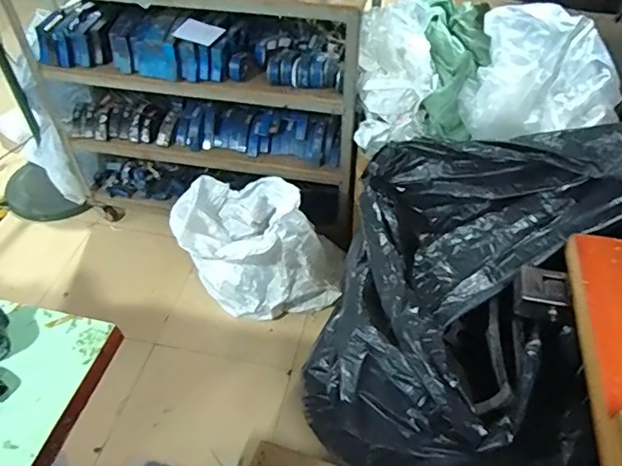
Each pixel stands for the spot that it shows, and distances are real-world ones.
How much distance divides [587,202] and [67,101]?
5.815ft

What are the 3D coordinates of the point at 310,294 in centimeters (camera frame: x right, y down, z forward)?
(-0.1, 22.0, 186.6)

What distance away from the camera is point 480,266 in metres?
0.93

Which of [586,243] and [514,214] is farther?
[514,214]

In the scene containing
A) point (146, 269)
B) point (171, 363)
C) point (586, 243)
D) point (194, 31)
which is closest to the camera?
point (586, 243)

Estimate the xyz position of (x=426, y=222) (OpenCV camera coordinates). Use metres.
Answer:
(0.245, -0.022, 1.105)

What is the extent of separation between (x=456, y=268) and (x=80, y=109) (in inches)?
60.92

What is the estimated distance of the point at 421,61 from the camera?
60.69 inches

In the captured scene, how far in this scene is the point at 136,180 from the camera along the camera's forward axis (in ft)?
6.90

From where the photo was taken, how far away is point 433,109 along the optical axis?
5.099ft

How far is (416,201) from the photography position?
44.59 inches

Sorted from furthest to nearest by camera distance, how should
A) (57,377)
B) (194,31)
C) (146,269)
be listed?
(146,269) → (194,31) → (57,377)

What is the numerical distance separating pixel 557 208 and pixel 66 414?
91.2 centimetres

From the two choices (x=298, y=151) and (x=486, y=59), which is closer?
(x=486, y=59)

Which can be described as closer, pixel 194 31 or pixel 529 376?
pixel 529 376

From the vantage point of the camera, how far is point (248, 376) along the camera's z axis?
5.615 feet

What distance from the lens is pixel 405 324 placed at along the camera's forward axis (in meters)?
0.83

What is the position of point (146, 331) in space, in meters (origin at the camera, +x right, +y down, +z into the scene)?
(-0.578, 0.349, 1.848)

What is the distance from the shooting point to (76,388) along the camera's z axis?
0.92 m

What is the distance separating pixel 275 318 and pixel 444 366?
1097 mm

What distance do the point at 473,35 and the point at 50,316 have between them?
54.58 inches

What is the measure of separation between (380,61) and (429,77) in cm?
18.1

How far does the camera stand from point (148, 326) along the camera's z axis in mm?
1865
